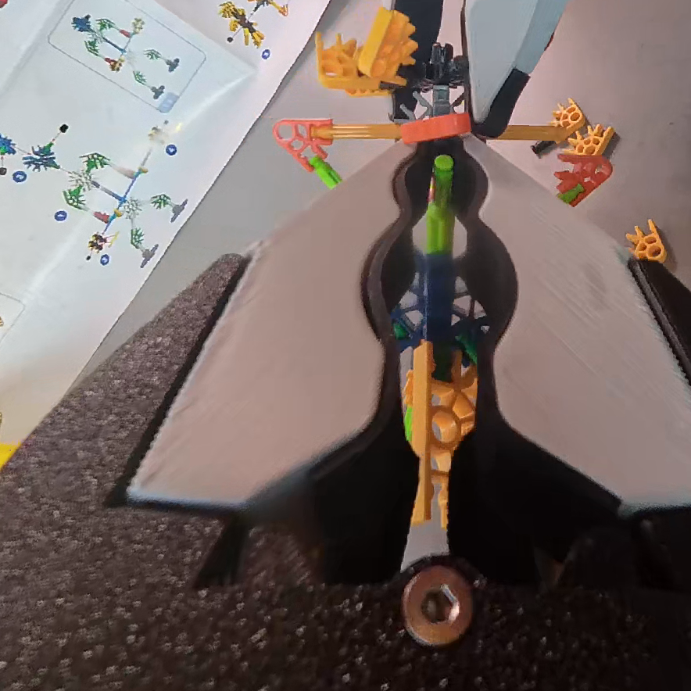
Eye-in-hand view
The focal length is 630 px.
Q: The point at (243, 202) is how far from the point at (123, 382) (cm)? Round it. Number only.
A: 28
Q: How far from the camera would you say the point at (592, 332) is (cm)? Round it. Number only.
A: 8
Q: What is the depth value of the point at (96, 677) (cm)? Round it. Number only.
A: 6
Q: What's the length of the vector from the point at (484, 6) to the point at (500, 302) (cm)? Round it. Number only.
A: 7
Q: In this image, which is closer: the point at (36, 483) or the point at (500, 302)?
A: point at (36, 483)
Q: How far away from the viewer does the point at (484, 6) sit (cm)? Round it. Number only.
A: 12
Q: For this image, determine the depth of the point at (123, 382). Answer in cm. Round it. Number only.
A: 8
